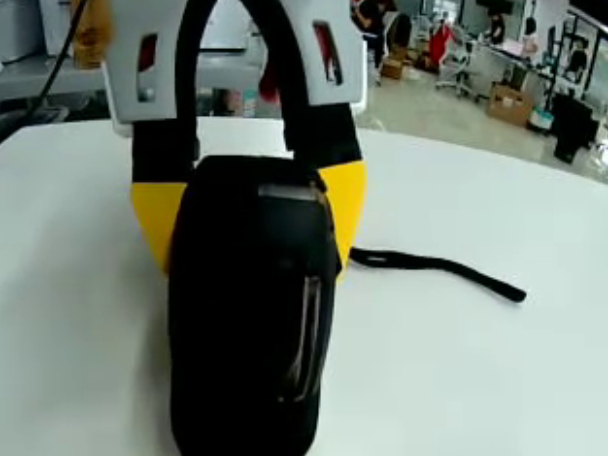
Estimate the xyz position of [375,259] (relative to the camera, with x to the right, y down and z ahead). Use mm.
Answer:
(40, 17, 227)

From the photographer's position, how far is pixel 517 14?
15.561ft

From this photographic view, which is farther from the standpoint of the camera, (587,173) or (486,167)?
(587,173)

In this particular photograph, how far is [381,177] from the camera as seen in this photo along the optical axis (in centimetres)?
33.4

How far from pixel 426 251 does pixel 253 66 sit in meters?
0.725

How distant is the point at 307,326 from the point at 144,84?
0.098 metres

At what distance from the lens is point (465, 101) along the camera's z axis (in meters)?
4.384

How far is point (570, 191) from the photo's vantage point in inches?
16.47

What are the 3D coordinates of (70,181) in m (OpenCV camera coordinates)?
(-0.173, -0.041, 0.274)

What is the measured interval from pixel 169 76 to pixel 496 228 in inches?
10.17

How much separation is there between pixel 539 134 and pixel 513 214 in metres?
4.582

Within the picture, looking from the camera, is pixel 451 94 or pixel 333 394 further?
pixel 451 94

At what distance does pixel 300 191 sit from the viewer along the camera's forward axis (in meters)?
0.106

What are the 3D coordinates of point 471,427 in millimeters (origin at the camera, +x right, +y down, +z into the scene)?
(72, 79, 145)

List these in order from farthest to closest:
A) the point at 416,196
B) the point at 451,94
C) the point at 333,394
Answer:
the point at 451,94 > the point at 416,196 > the point at 333,394

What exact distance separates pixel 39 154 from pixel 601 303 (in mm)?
475

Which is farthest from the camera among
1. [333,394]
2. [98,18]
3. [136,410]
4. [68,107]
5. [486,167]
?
[68,107]

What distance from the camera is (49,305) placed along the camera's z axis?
167 mm

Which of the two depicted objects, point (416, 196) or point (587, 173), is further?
point (587, 173)

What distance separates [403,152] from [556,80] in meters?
4.965

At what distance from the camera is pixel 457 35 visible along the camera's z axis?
454.9 centimetres

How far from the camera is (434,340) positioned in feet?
0.607

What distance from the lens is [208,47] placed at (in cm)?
95.7
